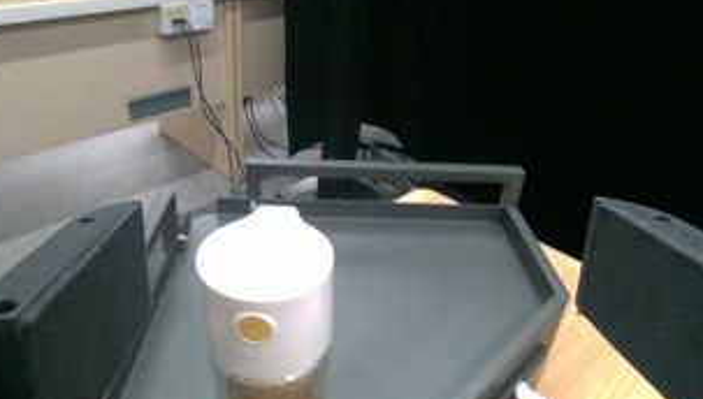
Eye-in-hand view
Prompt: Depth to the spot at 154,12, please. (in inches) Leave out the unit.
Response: 56.7

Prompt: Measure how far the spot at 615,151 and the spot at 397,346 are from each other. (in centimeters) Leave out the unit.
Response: 91.4

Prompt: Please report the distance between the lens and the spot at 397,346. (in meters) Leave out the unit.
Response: 0.338

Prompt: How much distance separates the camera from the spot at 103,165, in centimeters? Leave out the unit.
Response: 212.4

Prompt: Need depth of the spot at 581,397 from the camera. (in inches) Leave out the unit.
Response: 19.6

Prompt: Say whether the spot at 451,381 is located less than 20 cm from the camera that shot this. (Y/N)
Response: N

